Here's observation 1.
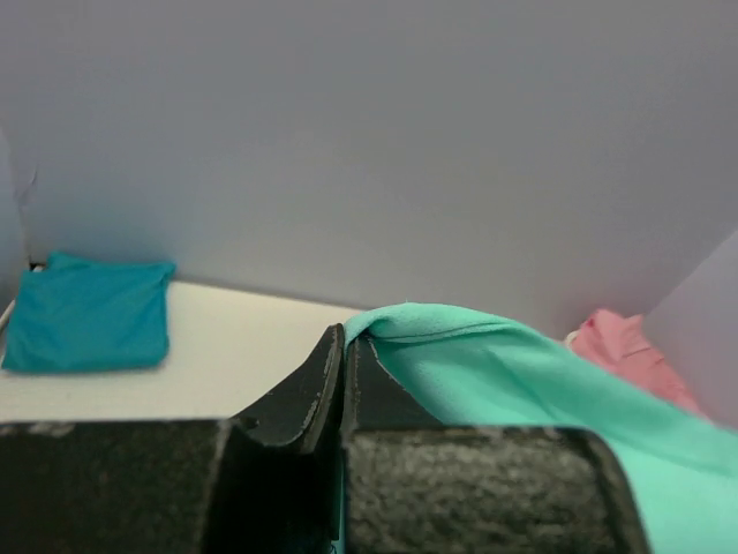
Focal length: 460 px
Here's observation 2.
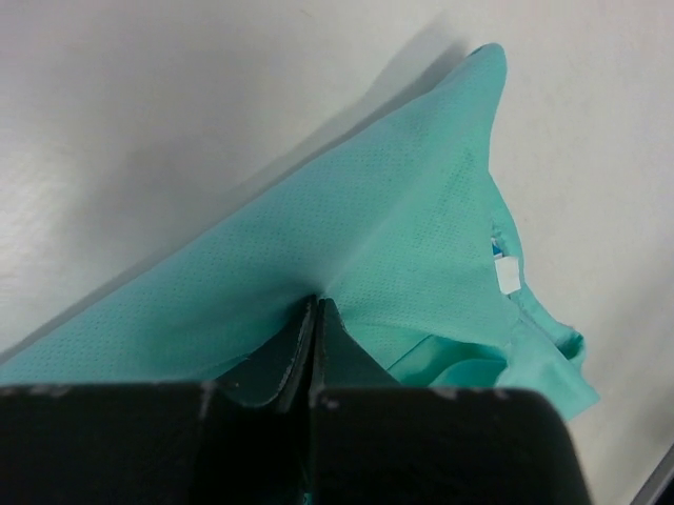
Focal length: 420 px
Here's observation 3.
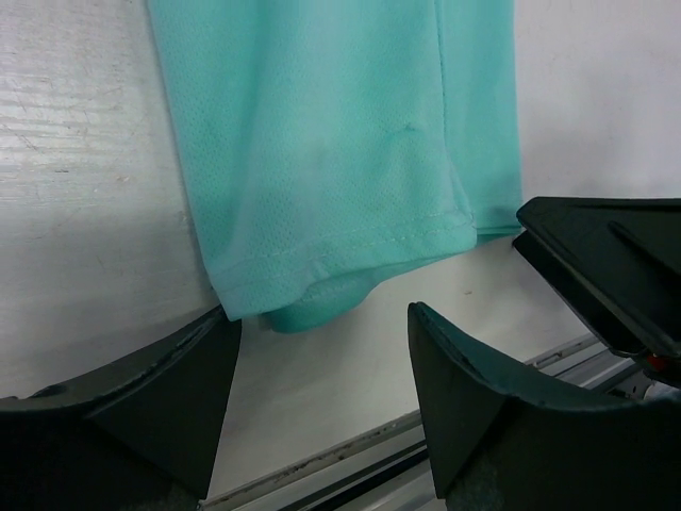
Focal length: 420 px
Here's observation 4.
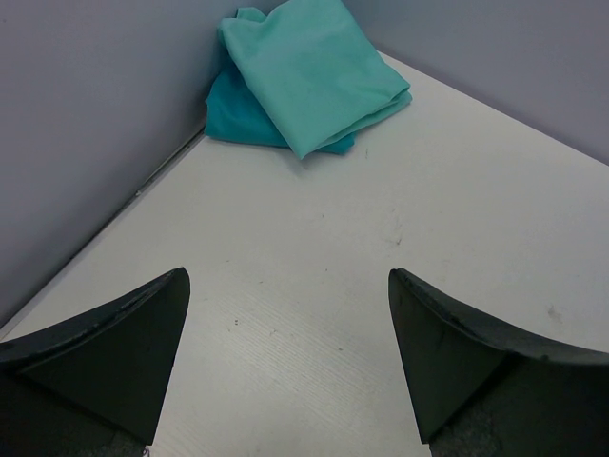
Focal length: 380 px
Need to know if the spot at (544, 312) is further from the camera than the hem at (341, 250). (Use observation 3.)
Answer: Yes
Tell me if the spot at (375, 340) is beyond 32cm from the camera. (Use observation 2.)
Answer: No
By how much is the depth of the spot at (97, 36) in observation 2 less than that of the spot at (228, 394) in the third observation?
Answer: 2.6cm
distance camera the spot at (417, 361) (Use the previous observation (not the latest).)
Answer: 12.9cm
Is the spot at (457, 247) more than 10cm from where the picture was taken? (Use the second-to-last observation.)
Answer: Yes
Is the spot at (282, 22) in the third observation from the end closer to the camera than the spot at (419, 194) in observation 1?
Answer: Yes
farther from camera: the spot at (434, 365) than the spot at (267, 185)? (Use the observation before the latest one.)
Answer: No
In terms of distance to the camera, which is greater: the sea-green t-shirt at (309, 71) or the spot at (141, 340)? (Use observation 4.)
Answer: The sea-green t-shirt at (309, 71)
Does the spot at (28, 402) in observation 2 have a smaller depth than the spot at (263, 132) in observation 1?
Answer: Yes
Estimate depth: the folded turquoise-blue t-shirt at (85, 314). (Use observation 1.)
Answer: 66.3cm
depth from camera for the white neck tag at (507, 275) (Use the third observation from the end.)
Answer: 19.0cm
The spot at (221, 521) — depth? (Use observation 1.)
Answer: 3.3cm
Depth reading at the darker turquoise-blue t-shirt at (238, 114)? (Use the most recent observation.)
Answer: 47.2cm
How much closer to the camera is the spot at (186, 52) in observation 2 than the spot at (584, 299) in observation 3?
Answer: 11.5cm
